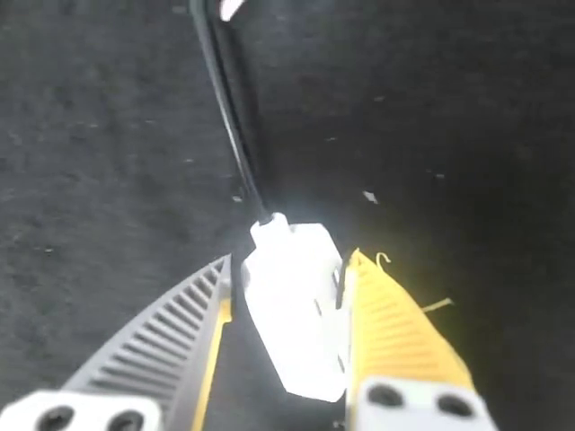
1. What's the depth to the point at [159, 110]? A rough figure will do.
118 mm
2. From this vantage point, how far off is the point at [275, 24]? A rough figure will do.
111 mm
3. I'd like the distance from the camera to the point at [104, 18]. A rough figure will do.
109 mm
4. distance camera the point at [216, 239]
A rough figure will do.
134 mm
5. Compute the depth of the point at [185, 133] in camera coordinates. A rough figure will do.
121 mm
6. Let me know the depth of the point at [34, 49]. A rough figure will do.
111 mm
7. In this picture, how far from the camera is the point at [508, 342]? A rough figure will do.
154 mm
